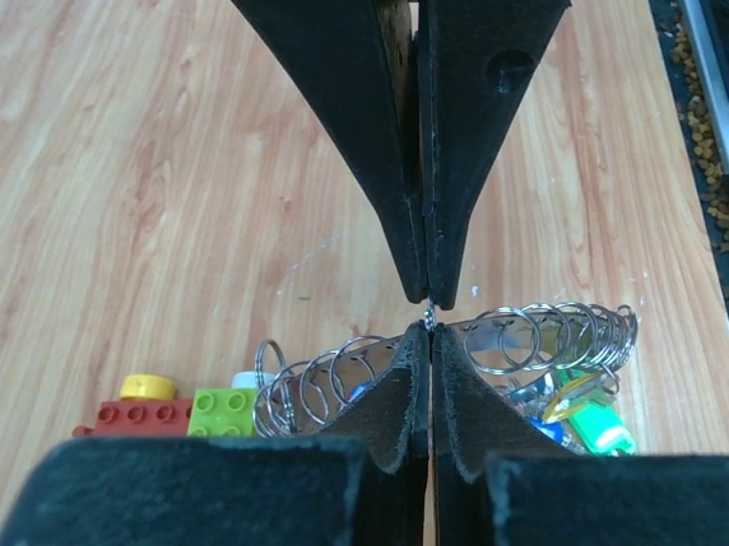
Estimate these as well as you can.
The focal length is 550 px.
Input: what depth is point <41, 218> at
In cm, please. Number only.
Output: 42.6
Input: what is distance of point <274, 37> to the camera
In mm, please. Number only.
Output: 83
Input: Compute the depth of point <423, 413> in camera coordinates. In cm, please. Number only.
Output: 9.0
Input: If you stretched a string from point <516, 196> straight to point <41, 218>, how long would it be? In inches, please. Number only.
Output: 13.3
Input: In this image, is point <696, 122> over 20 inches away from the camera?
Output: nope
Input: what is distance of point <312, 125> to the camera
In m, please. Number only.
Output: 0.408
